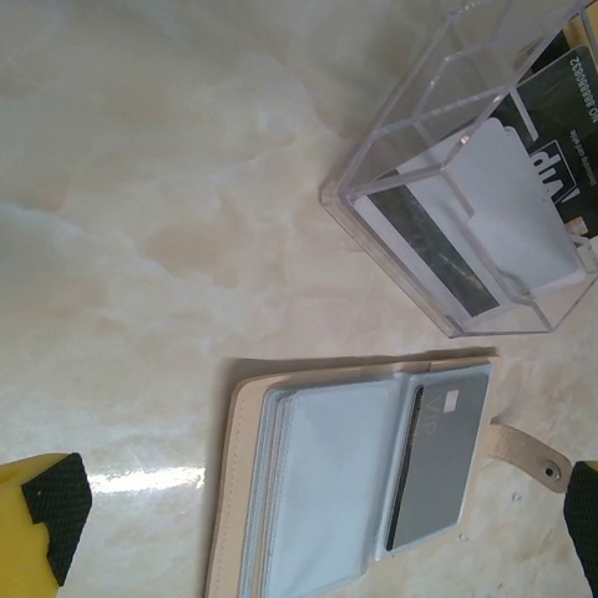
From the camera's view, relative to the box at (363,212), the snap strap at (531,455) is on the right.
Pushing the box at (363,212) to the snap strap at (531,455) moves it, in depth from the camera, farther
In this shot, the vertical image direction of the snap strap at (531,455) with respect to the box at (363,212) is down.
